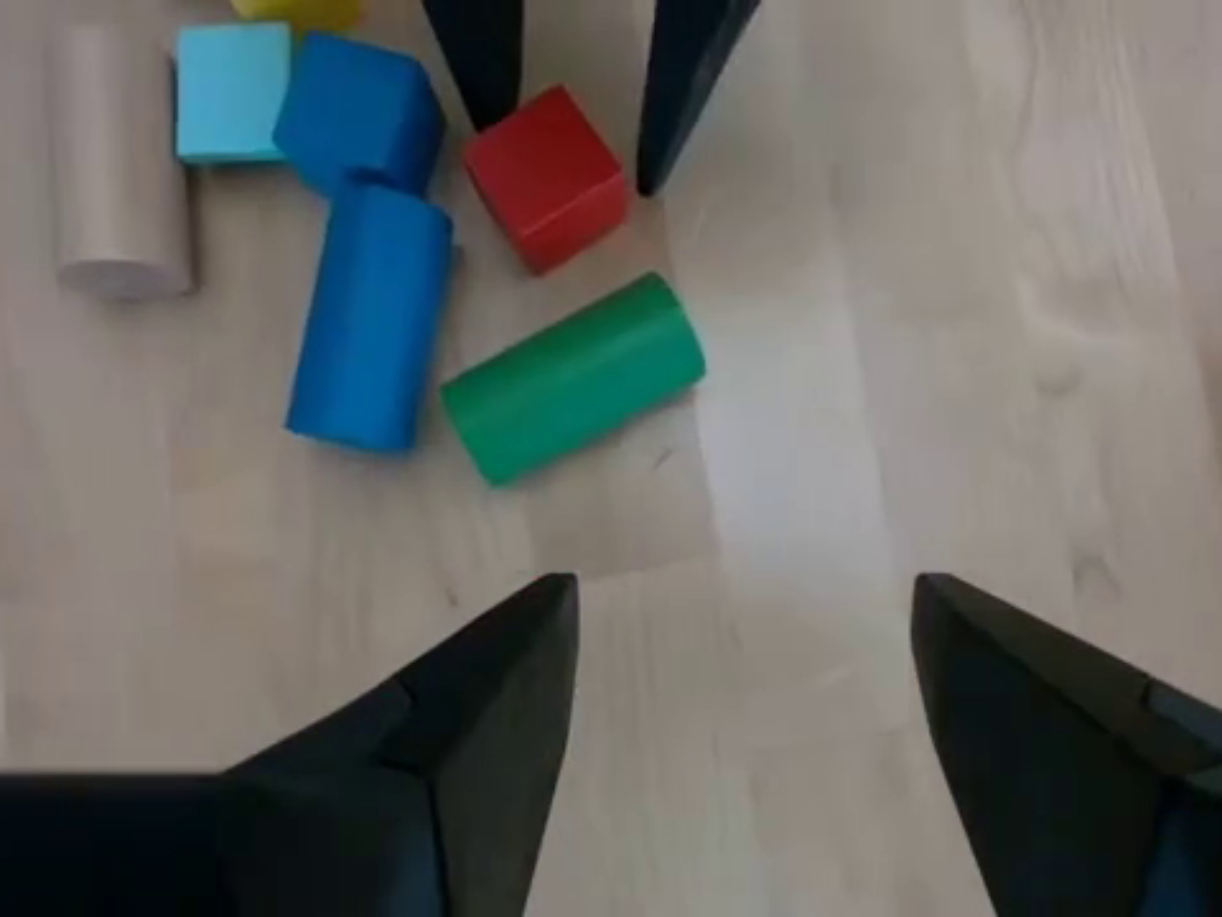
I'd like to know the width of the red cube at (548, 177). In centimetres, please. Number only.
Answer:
3.3
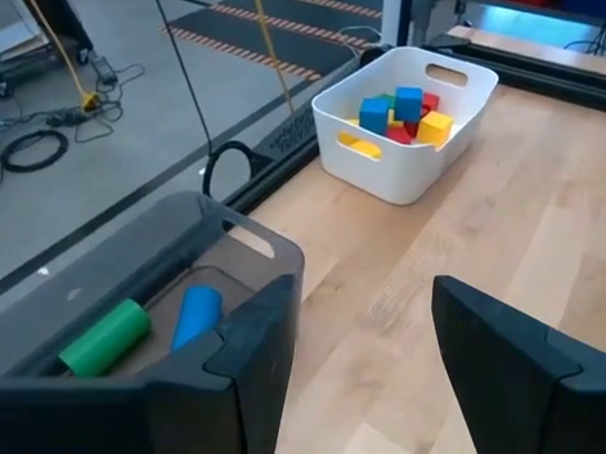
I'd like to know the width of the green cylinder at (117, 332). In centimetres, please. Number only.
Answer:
2.9
